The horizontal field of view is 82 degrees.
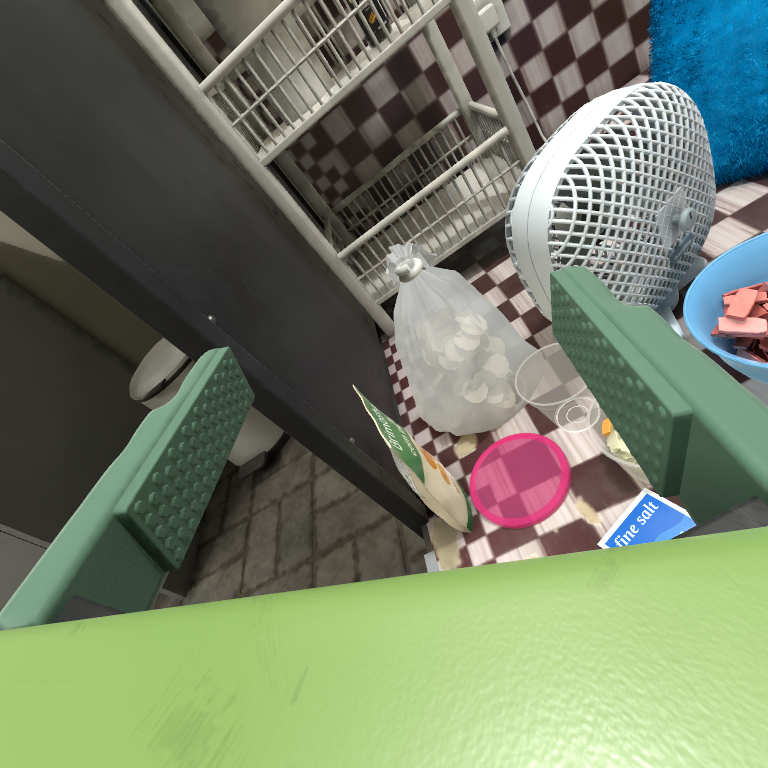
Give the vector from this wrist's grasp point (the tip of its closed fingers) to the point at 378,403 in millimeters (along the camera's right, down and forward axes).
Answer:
(-11, 46, 569)

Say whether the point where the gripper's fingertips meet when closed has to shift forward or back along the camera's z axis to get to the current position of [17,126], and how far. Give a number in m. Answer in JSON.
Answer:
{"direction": "forward", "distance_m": 0.188}

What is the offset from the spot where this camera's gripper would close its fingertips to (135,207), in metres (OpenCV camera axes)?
(-0.236, -0.152, 0.267)

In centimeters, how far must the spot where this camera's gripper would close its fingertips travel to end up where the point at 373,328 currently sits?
84.0

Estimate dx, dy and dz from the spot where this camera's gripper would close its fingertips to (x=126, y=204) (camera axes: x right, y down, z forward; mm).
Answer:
(-238, -151, 257)

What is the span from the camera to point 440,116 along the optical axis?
1.01m

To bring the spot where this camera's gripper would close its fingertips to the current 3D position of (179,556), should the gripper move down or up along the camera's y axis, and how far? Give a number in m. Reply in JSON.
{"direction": "down", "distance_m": 0.055}

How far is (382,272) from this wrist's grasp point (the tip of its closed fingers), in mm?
834

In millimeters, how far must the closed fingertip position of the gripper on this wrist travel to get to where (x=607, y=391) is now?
69

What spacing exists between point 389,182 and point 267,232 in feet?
1.42

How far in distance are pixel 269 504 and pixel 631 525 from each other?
85.4cm

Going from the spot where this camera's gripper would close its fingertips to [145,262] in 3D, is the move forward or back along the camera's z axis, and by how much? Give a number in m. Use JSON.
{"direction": "forward", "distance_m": 0.233}

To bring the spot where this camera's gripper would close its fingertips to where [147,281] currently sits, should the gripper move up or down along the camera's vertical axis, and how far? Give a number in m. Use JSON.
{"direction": "up", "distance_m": 0.067}

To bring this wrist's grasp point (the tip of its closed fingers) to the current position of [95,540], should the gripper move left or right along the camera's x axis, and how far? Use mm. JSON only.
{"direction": "left", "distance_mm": 58}

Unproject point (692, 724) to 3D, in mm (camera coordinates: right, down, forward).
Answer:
(23, 25, 32)

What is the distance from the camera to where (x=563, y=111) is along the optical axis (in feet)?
3.42

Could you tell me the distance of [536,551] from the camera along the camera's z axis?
1.576ft

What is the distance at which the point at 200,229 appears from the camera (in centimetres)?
50.6

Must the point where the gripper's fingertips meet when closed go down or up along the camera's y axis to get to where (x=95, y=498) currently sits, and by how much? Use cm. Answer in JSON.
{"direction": "down", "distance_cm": 3.9}

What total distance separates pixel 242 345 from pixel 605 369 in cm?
39.4
